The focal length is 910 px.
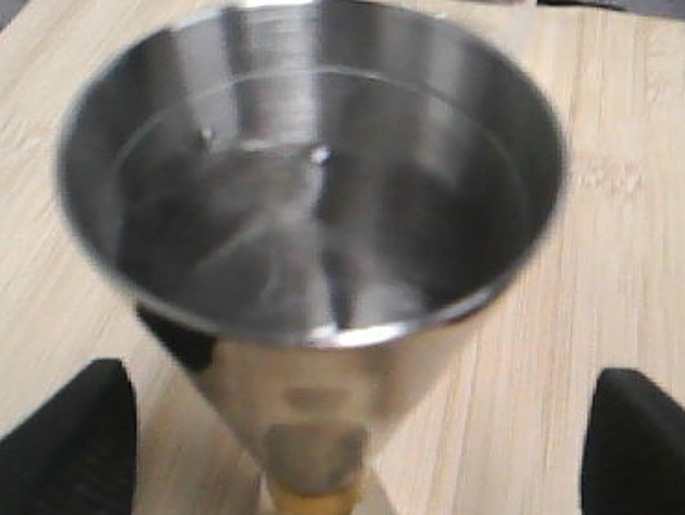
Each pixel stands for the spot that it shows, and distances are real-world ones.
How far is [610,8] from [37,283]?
235mm

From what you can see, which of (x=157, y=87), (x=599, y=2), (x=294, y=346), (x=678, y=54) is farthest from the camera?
(x=599, y=2)

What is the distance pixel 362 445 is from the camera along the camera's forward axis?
0.114 meters

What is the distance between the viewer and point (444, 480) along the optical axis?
0.188 metres

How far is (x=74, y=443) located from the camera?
93 millimetres

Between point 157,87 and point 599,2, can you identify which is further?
point 599,2

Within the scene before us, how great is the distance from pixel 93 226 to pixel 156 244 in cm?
1.1

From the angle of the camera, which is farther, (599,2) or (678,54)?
(599,2)

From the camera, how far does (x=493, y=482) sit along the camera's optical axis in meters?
0.189

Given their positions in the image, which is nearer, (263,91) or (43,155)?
(263,91)

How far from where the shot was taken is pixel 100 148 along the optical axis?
9.4 centimetres

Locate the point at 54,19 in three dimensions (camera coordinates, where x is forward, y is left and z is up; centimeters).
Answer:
(28.8, 9.2, 7.6)

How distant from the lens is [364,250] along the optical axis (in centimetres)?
11.5

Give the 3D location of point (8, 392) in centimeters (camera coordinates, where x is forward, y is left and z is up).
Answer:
(19.8, 7.0, -2.8)

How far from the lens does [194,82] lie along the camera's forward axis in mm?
101

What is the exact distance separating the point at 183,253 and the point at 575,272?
0.141 metres

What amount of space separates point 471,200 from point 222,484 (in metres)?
0.102

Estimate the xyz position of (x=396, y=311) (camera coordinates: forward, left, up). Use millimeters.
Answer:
(114, -7, -7)

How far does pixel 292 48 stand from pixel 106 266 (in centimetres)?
3.4

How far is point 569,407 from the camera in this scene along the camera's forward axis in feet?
0.660

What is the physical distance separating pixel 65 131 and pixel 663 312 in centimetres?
16.8

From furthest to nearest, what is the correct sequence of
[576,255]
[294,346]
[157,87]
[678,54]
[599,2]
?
[599,2] → [678,54] → [576,255] → [157,87] → [294,346]

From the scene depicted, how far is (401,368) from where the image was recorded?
8.7cm
